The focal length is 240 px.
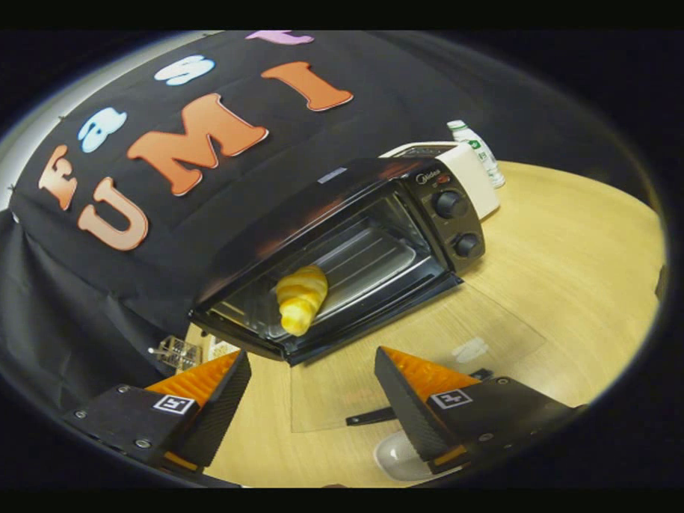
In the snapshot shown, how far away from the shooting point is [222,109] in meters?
0.526

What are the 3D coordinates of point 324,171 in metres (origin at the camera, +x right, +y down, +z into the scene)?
(-0.046, -0.298, 0.705)

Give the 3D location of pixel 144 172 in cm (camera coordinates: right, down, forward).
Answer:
(-62.3, -33.3, 55.5)

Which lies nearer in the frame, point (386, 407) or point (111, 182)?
point (386, 407)

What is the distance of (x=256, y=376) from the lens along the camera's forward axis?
0.371 m

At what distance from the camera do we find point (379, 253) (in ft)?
1.185

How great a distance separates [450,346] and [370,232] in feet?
0.815

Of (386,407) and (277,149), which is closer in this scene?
(386,407)

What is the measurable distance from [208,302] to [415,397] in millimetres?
261

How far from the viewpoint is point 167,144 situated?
0.535 m

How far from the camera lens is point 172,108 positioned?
0.474 m

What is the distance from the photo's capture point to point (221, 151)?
1.970 feet

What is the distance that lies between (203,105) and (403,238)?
70.7 centimetres

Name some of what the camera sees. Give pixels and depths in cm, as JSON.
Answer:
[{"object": "toaster oven", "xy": [347, 253], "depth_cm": 40.7}, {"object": "white appliance", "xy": [473, 177], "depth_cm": 32.3}, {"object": "croissant", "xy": [301, 297], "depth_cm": 32.0}]

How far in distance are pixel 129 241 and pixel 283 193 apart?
0.633m

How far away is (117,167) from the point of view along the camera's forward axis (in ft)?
1.659

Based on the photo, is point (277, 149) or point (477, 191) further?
point (277, 149)

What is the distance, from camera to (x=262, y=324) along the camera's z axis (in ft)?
1.132
